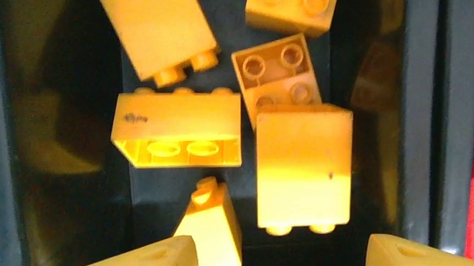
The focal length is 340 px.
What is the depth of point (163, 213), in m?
0.17
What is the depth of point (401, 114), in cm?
9.4
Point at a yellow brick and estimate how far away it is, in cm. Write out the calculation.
Pixel: (303, 180)
Edges: (257, 165), (350, 165)
Size in the image = 350 - 257 = 93 px
Real size ≈ 3.2 cm
Distance = focal length · real size / size in the image = 340 · 3.2 / 93 = 11.7 cm
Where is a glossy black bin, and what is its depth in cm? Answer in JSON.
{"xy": [423, 92], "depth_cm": 9.2}
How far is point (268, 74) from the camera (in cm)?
14.5
